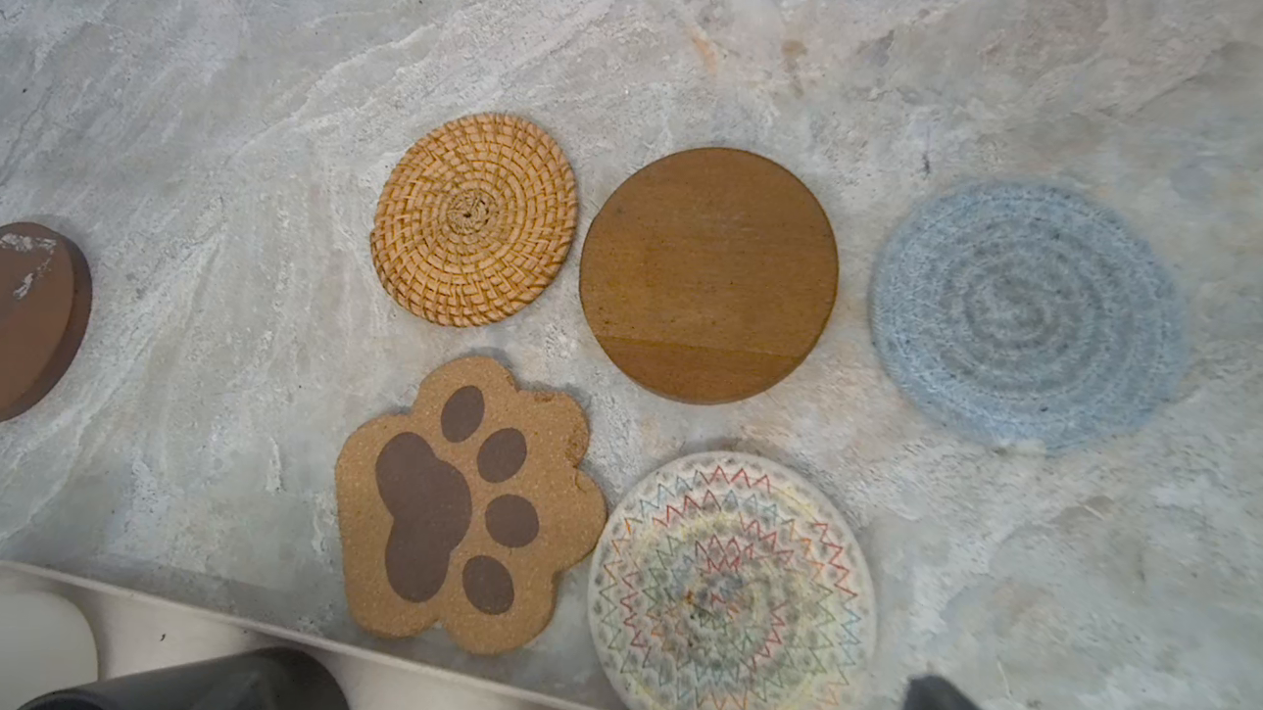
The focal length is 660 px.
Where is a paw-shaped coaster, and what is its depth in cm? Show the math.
Pixel: (469, 510)
Edge pixels: (338, 523), (599, 491)
Size in pixels = sqrt((599 - 338)^2 + (523 - 491)^2) = 263 px
Actual size: about 11.9 cm
Distance = focal length * actual size / size in pixels = 660 * 11.9 / 263 = 29.9 cm
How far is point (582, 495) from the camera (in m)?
0.276
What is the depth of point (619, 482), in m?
0.280
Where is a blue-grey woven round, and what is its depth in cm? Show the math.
Pixel: (1024, 302)
Edge pixels: (1017, 444), (1042, 184)
Size in pixels = sqrt((1042 - 1017)^2 + (444 - 184)^2) = 261 px
Actual size: about 10.1 cm
Distance = focal length * actual size / size in pixels = 660 * 10.1 / 261 = 25.5 cm
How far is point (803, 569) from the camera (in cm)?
24.9
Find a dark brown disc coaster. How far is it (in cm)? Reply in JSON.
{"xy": [12, 302], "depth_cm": 37.0}
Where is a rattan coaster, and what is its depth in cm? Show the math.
Pixel: (475, 216)
Edge pixels: (441, 324), (510, 116)
Size in pixels = sqrt((510 - 441)^2 + (324 - 116)^2) = 219 px
Actual size: about 10.6 cm
Distance = focal length * actual size / size in pixels = 660 * 10.6 / 219 = 31.9 cm
